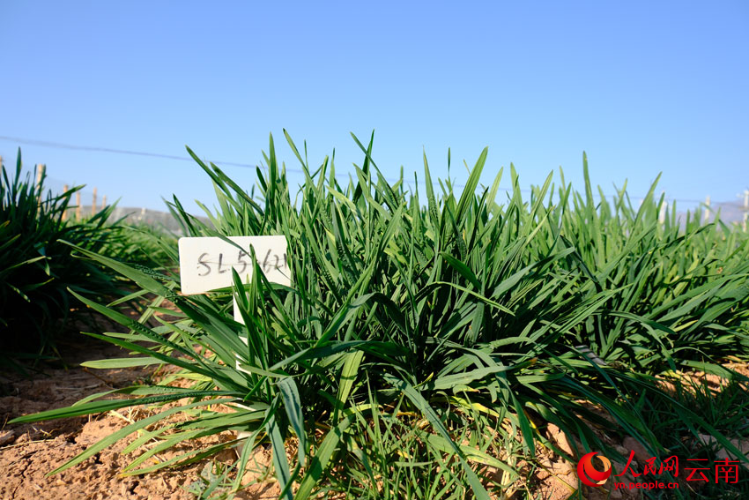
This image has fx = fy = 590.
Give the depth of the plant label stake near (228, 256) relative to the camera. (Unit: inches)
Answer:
21.7
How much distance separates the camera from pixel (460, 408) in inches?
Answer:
21.2
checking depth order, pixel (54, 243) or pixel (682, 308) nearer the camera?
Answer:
pixel (682, 308)
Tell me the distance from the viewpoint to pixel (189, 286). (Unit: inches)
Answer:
21.4
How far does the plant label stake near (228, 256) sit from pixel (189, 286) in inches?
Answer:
1.8
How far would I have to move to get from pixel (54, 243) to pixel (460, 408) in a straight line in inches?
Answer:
19.9
